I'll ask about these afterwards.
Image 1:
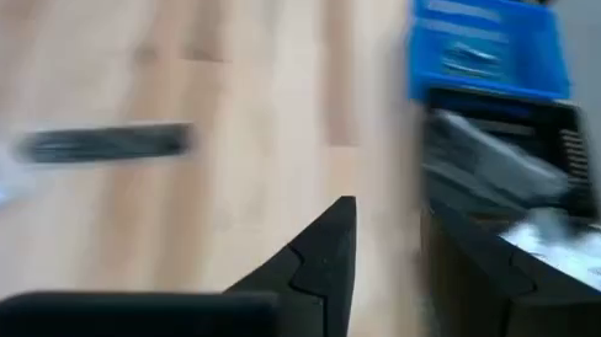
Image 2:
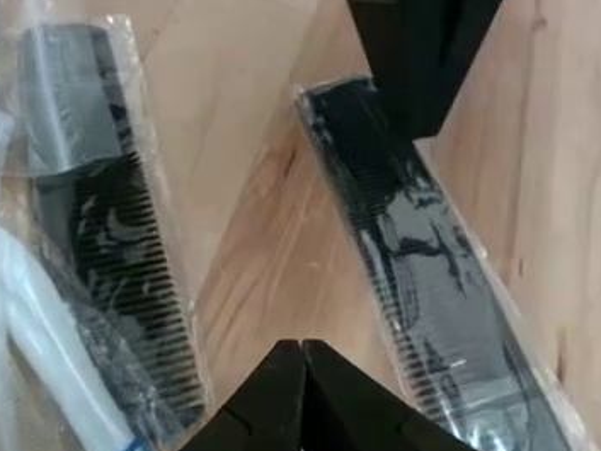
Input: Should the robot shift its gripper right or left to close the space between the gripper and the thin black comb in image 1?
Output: left
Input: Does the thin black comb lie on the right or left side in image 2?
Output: right
